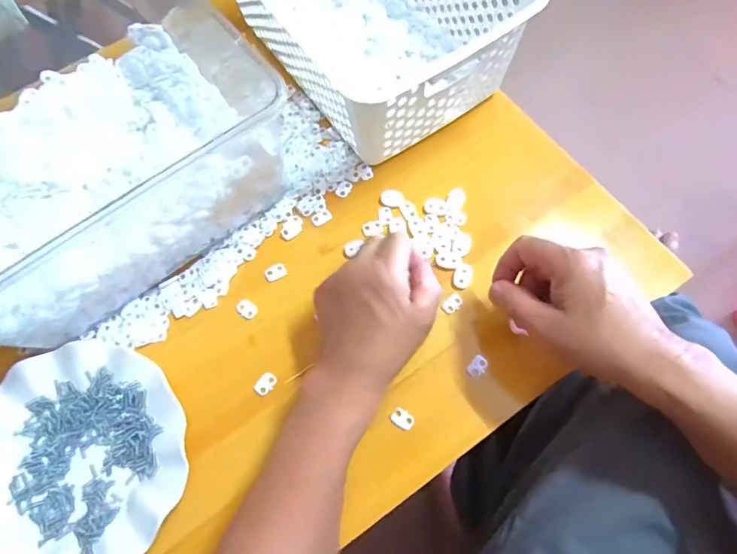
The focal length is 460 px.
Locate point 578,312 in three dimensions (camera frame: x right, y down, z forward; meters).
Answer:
(0.137, 0.023, 0.298)

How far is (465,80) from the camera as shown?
0.42 meters

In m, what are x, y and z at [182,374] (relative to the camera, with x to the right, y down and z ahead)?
(-0.154, 0.081, 0.378)

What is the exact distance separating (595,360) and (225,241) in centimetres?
32.6

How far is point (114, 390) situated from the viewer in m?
0.38

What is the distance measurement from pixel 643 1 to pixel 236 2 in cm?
126.3

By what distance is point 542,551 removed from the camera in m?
0.32

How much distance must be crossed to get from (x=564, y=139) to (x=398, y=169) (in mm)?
885

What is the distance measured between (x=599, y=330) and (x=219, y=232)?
12.93 inches

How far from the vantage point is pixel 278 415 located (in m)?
0.39

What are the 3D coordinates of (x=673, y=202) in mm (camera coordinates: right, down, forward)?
(720, -175, 1078)

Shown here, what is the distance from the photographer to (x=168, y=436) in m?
0.36

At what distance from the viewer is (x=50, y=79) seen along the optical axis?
0.47 metres

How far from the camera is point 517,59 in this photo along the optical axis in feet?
4.25

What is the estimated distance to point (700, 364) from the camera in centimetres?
27.5

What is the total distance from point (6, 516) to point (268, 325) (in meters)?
0.24

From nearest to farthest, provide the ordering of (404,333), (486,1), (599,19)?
(404,333), (486,1), (599,19)

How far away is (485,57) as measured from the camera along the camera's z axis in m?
0.41

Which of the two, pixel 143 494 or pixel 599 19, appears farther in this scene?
pixel 599 19

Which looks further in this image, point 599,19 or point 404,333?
point 599,19

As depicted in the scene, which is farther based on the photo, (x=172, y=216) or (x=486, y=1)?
(x=486, y=1)

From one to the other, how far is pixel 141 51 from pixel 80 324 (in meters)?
0.30

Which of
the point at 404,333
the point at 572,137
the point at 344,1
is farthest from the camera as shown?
the point at 572,137
